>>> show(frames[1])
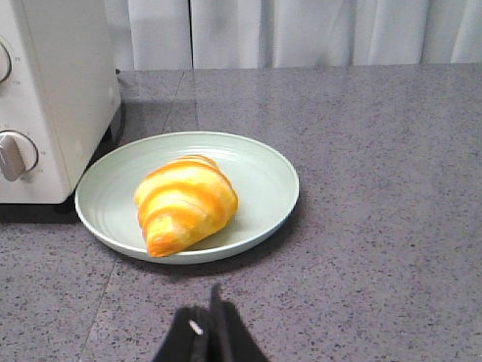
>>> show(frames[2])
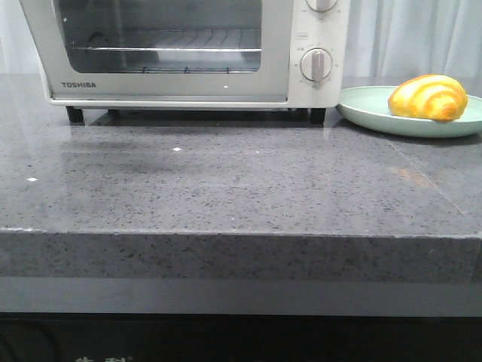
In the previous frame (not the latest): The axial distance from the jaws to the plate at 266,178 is 13 inches.
